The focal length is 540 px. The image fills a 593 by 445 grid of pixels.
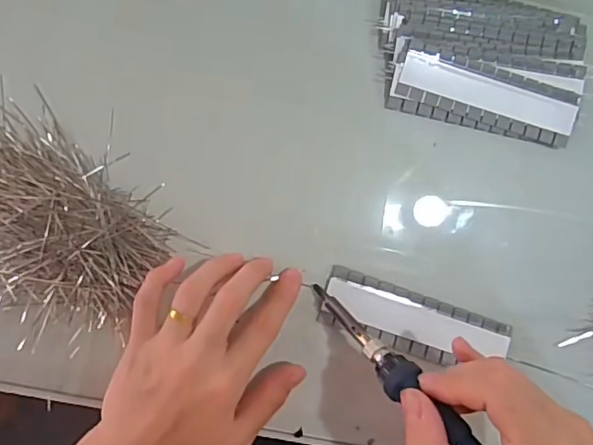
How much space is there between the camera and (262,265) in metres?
0.347

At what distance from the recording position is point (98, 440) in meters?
0.326

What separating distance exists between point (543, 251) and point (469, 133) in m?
0.096

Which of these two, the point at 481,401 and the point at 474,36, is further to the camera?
the point at 474,36

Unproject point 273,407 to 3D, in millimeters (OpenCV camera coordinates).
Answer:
(-14, 113, 345)

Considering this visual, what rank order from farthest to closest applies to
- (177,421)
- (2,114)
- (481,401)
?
(2,114), (177,421), (481,401)

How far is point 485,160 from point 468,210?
0.038 meters

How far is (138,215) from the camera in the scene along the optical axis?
350 millimetres

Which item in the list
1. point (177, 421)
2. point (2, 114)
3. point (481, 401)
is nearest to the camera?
point (481, 401)

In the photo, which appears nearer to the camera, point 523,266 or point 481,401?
point 481,401

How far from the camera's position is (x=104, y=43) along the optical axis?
367 millimetres

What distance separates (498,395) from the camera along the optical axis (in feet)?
0.859

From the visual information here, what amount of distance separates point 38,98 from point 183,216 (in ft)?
0.415

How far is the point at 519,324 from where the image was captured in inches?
14.88

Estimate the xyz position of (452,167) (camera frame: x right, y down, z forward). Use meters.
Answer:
(0.110, -0.040, 0.379)

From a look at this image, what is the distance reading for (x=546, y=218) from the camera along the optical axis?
37.7 cm

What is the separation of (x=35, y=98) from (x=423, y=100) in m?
0.265

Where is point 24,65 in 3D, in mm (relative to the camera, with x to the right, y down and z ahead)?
(-185, -107, 353)

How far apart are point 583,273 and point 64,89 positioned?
1.251ft

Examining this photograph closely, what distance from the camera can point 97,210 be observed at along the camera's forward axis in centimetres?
34.5

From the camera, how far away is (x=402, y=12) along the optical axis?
1.190 feet

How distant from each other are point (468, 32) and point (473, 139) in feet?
0.247

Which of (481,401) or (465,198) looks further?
(465,198)
